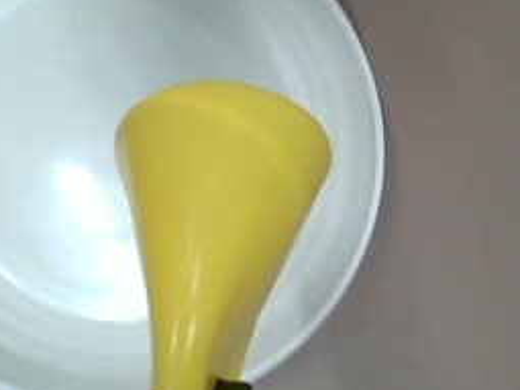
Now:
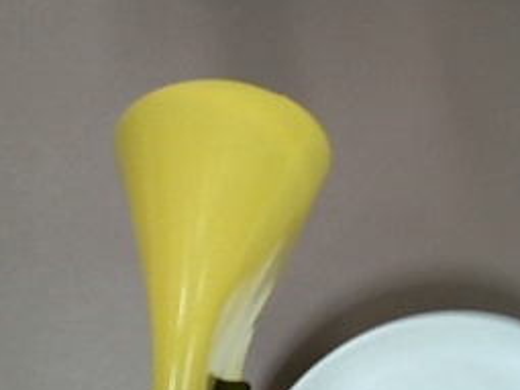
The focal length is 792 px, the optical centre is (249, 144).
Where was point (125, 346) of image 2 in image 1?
out of view
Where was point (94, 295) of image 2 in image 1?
out of view
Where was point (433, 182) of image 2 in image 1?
out of view
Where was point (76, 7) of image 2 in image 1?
out of view
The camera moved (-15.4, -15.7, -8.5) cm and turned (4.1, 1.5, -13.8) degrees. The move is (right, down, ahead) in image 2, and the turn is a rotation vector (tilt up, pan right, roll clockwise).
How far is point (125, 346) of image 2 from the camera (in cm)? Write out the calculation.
Match in image 1: out of view, so can't triangulate
Estimated depth ~ 38.1 cm
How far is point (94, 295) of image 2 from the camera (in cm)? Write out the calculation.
Match in image 1: out of view, so can't triangulate
Estimated depth ~ 37.7 cm
